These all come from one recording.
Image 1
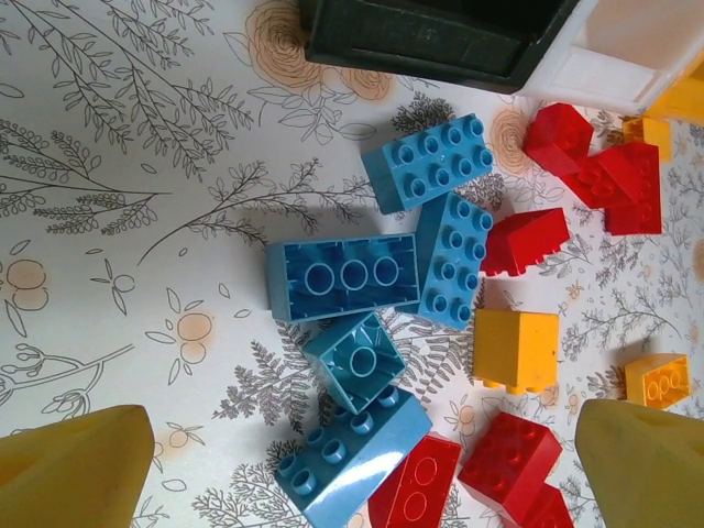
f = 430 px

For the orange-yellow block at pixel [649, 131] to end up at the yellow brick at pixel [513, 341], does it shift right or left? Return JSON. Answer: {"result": "left"}
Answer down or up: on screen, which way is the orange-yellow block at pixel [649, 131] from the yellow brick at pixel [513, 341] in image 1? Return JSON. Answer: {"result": "up"}
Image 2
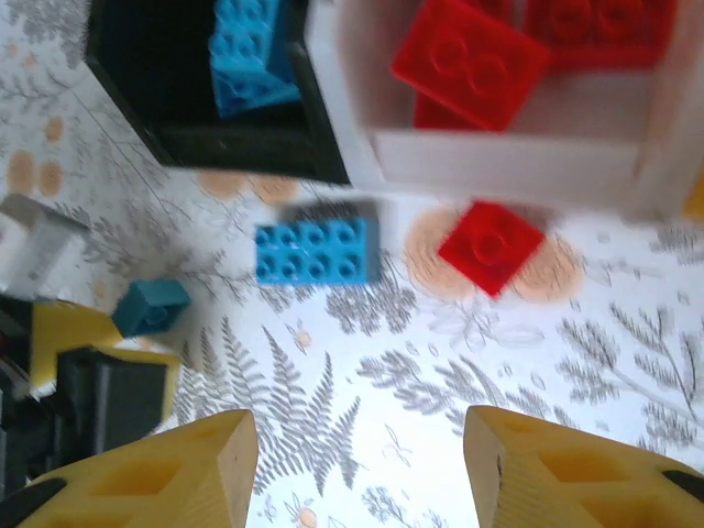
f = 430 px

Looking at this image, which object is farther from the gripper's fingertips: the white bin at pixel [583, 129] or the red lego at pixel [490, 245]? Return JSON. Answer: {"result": "white bin"}
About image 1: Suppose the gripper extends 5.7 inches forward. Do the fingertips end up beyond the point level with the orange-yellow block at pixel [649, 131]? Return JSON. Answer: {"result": false}
